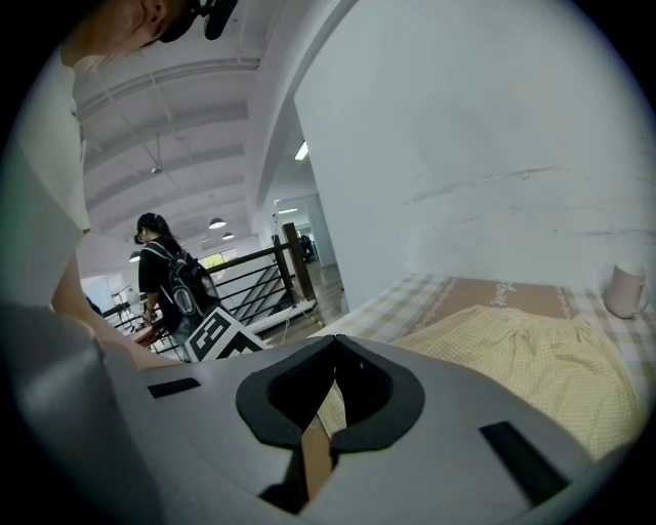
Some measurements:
> Guess how far pixel <366, 331> is from the lens.
A: 14 inches B: 63 inches C: 29 inches
A: 14 inches
> Between pixel <284, 201> and pixel <344, 170>, what's closest to the camera?
A: pixel <344, 170> B: pixel <284, 201>
A: pixel <344, 170>
> From the camera's point of view, how much farther is pixel <260, 294> than pixel <467, 186>?
A: 101 inches B: 46 inches C: 219 inches
A: 101 inches
> Does the camera see pixel <345, 202> from a shorter distance than pixel <332, 394>?
A: Yes B: No
B: No
> Not the pixel distance, the real one: how far is pixel <284, 201> from pixel <344, 170>?
A: 107 inches B: 70 inches C: 162 inches D: 46 inches
C: 162 inches
> Using depth, how far is pixel <260, 294> from pixel <467, 186>?
A: 61 inches B: 129 inches C: 29 inches
B: 129 inches
